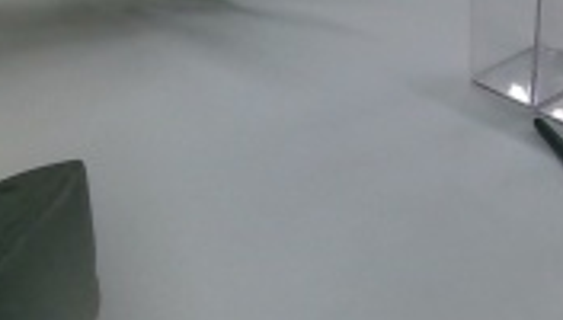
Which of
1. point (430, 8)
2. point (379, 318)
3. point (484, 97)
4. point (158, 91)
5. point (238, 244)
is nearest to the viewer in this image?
point (379, 318)

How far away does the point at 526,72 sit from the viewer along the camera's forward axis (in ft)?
0.973

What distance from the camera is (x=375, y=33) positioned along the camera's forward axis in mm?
394

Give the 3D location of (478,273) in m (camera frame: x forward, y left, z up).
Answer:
(0.230, -0.067, -0.038)

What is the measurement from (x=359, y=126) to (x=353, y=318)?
115mm

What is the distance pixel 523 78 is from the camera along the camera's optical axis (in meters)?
0.299

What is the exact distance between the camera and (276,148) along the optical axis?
0.311m

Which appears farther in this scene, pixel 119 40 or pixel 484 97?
pixel 119 40

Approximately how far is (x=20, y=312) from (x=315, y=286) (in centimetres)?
16.9

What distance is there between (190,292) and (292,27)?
0.216 m

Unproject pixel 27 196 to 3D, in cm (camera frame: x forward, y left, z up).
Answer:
(8.3, 2.9, -0.4)

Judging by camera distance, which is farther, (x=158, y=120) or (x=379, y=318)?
(x=158, y=120)

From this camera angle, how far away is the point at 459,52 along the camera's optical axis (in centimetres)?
36.2

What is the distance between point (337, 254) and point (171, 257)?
2.42 inches

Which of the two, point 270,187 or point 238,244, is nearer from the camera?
point 238,244

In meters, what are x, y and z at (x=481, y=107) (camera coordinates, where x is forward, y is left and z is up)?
(0.315, -0.093, 0.025)

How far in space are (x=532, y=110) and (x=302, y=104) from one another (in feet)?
0.357

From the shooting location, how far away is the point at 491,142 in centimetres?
29.0

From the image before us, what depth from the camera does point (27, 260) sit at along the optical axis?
76 mm

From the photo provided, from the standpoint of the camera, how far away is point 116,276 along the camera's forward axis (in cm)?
25.7

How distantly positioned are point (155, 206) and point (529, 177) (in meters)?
0.150

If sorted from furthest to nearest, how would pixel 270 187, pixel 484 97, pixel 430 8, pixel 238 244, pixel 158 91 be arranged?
1. pixel 430 8
2. pixel 158 91
3. pixel 484 97
4. pixel 270 187
5. pixel 238 244

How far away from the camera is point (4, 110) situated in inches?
14.82
